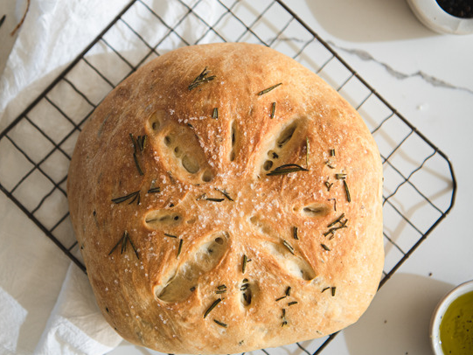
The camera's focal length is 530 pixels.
Okay, and how long is the rosemary needle leaf at pixel column 286, row 170 (meters)?
Answer:
Probably 0.026 meters.
Edge to edge, how wide is the golden brown bread crust (meters)?
Answer:
It's about 0.220 meters across.
what is distance of the golden brown bread crust to the camera
Measure in meters.
Answer:
It's roughly 0.345 meters from the lens.
How far would I have to move to get from the golden brown bread crust at pixel column 227, row 203 to the rosemary needle leaf at pixel column 286, row 170 in a straight line (meters)?
Answer:
Roughly 0.044 meters in a straight line.
How far off is the rosemary needle leaf at pixel column 286, row 170 from whoever took this picture (meters)?
Answer:
About 0.344 meters from the camera.
